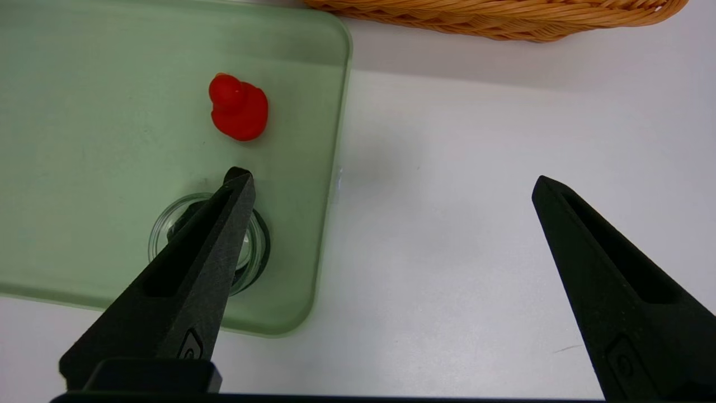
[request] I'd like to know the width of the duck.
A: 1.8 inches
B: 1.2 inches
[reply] A
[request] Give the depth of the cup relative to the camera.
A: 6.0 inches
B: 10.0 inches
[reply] B
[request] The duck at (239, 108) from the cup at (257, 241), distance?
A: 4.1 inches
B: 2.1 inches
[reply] A
